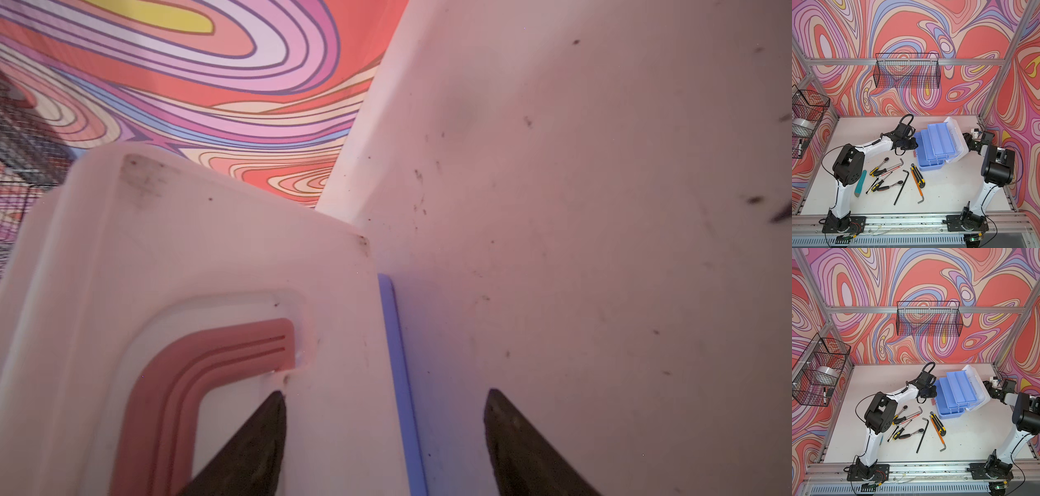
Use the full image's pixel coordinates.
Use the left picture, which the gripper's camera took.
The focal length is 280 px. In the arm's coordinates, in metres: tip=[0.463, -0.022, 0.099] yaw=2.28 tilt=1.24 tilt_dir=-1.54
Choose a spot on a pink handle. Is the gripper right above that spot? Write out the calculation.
Pink handle: pixel (171, 387)
Going straight down, the gripper lands at: (540, 375)
Error right in the image ≈ -0.033 m
Error up in the image ≈ 0.006 m, ignoring height (the point only appears below the landing spot because of the viewpoint)
Image right, in the arm's axes = (cos(yaw), sin(yaw)) = (cos(2.28), sin(2.28)) = (-0.651, 0.759)
Image up, in the arm's axes = (-sin(yaw), cos(yaw)) = (-0.759, -0.651)
Move = error right × image right + error up × image up = -0.033 × (-0.651, 0.759) + 0.006 × (-0.759, -0.651) = (0.017, -0.029) m
Target = tip + move = (0.463, -0.022) + (0.017, -0.029) = (0.480, -0.051) m
Distance to move = √(0.017² + (-0.029)²) = 0.034 m
Lined up (within 0.02 m)? 0.034 ≥ 0.02, so no
